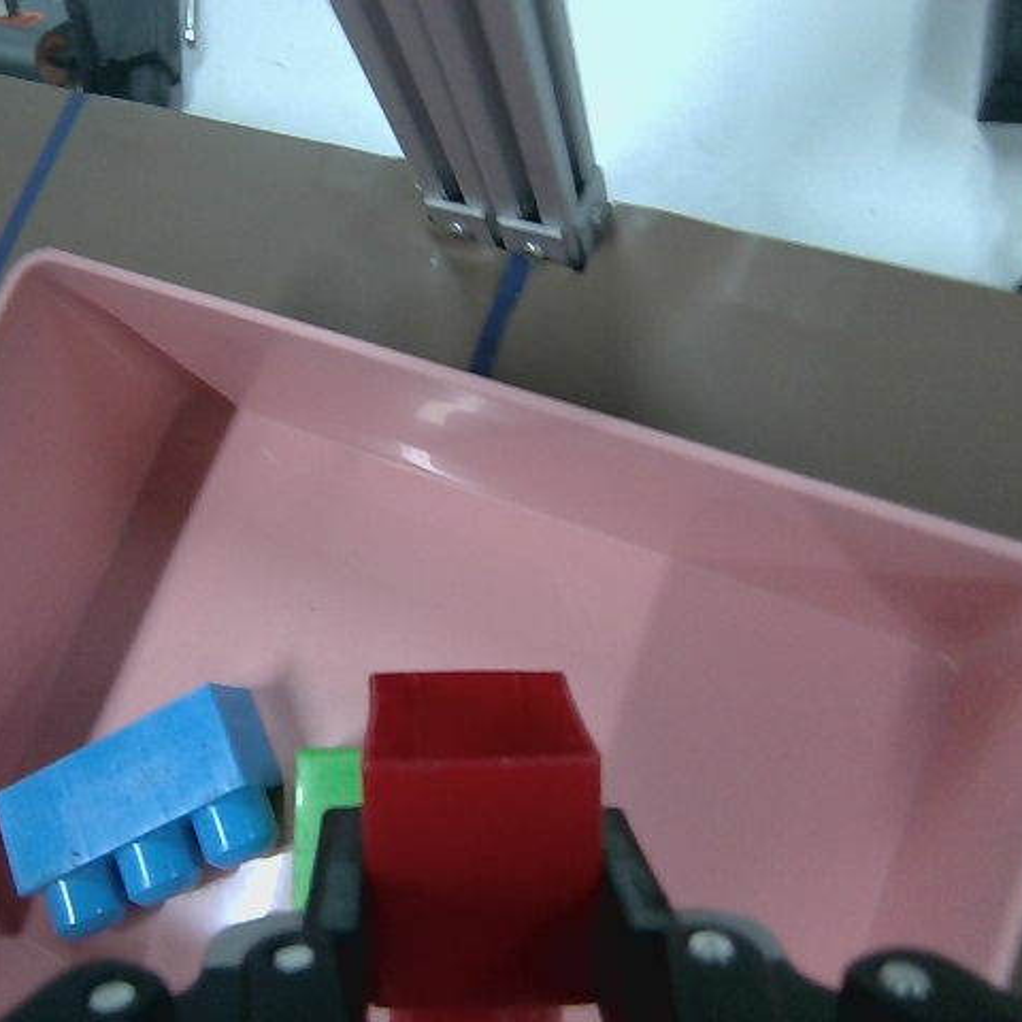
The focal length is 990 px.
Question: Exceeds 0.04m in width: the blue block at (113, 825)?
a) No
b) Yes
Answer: b)

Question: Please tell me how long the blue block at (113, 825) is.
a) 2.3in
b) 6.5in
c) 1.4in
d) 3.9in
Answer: d)

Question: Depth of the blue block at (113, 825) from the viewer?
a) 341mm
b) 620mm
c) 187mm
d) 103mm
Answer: a)

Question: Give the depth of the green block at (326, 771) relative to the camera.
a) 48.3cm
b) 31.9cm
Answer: b)

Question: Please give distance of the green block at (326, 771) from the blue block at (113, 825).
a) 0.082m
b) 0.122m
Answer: a)

